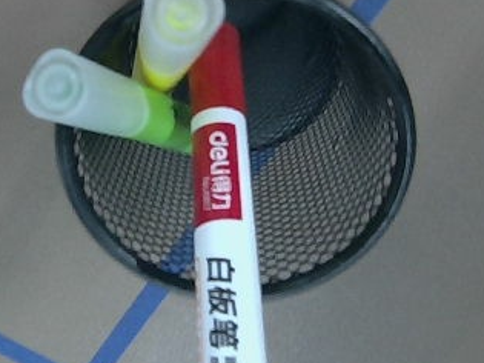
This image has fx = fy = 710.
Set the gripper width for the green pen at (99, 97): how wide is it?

About 0.6 inches

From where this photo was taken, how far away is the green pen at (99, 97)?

About 6.2 inches

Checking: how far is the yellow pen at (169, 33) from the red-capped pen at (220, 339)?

About 2.6 inches

